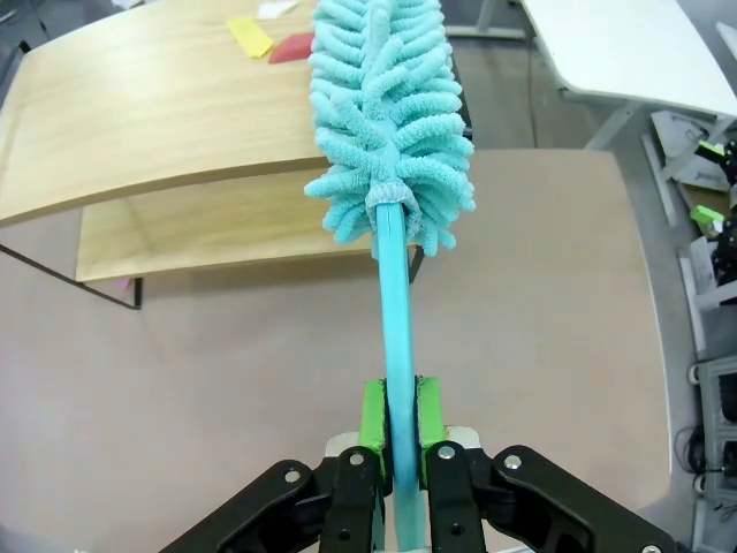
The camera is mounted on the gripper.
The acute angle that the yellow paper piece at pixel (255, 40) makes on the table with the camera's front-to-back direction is 33 degrees.
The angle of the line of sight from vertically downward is 14 degrees.
